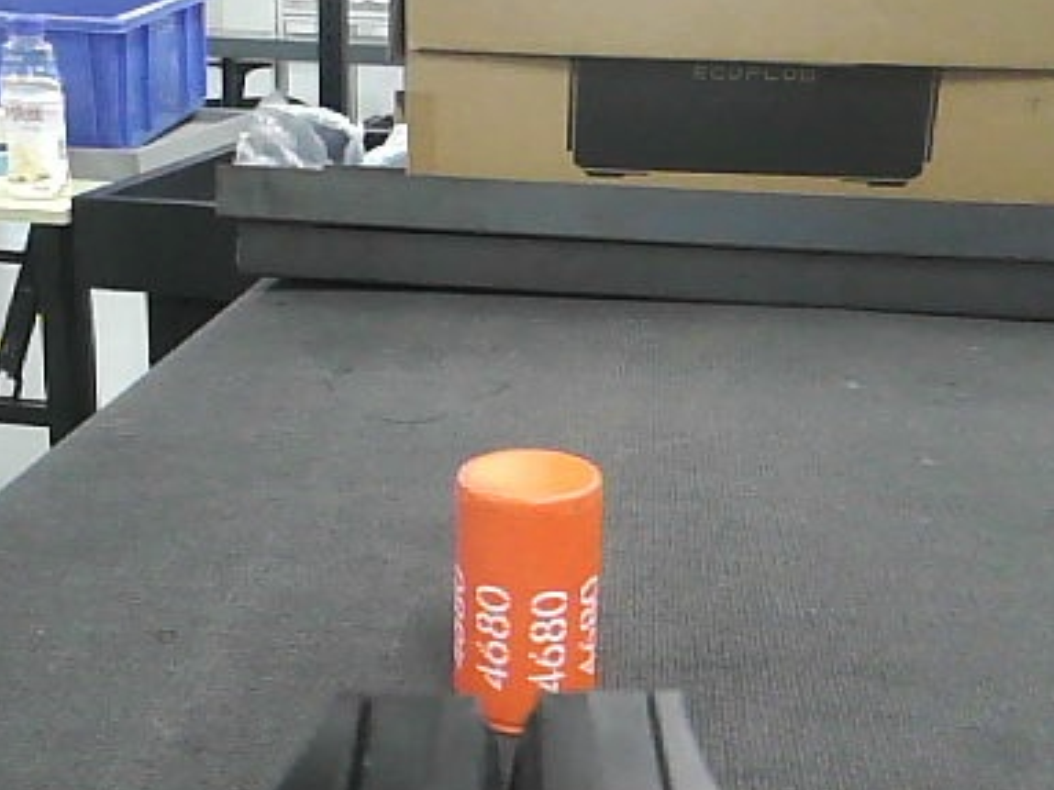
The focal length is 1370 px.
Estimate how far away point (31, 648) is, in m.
0.475
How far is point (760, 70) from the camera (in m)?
0.891
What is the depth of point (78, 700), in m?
0.439
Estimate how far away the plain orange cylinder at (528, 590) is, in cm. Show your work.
Actual size ≈ 4.3 cm
Opposite edges: (455, 590), (598, 590)
Size in the image = 598 − 455 = 143 px
Distance from the camera = focal length × actual size / size in the image = 1370 × 4.3 / 143 = 41.2 cm
